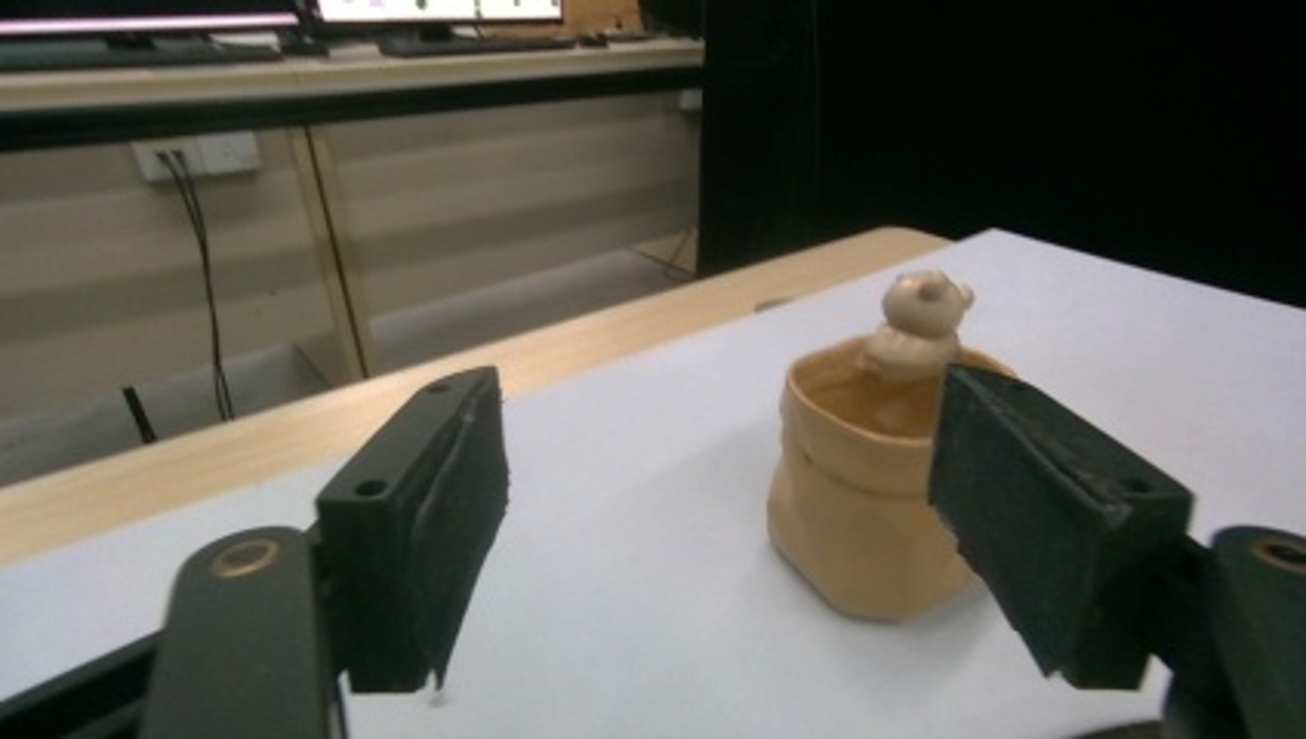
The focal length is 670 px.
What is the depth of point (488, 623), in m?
0.227
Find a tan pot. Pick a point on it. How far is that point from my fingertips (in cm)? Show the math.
Where the fingertips would meet: at (710, 414), depth ≈ 11.4 cm
Tan pot: at (863, 494), depth ≈ 20.1 cm
Ahead = object depth - fingertip depth = 20.1 - 11.4 = 8.7 cm
Right of the fingertips ≈ 5.3 cm
Down from the fingertips ≈ 3.0 cm
Total distance = √(ahead² + right² + down²) = √(8.7² + 5.3² + 3.0²) = 10.6 cm
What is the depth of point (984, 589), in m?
0.241
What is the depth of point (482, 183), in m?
1.420
